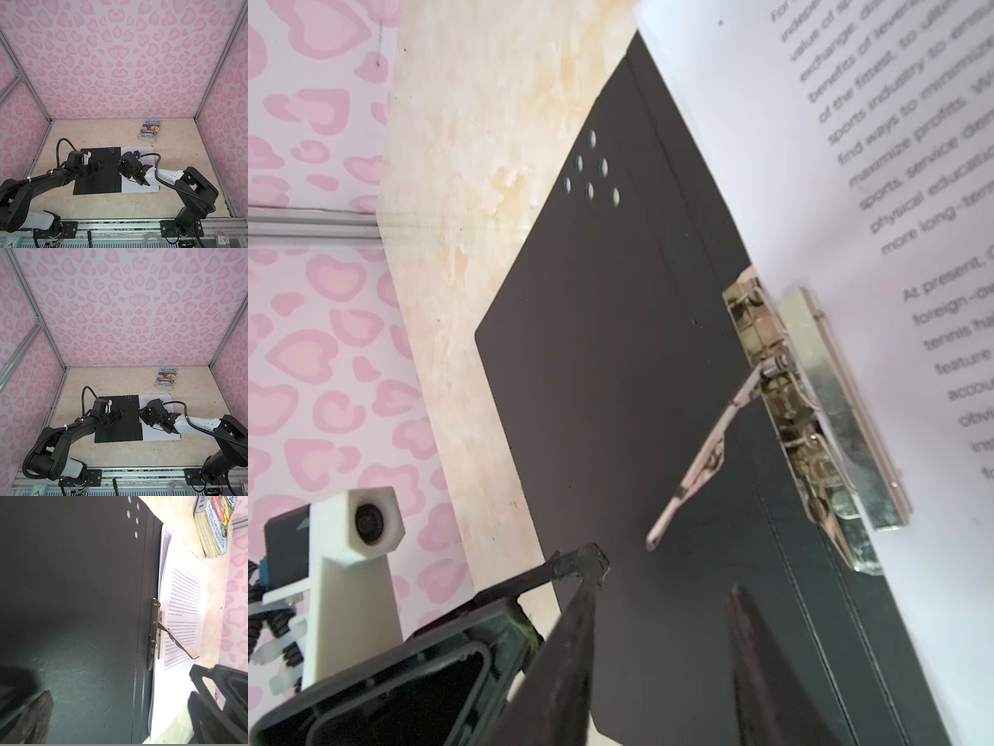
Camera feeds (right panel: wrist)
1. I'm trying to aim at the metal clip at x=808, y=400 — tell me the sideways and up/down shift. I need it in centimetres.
right: 4.9cm, then up: 2.1cm
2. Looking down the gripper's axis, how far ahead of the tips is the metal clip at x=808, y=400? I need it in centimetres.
5.3cm
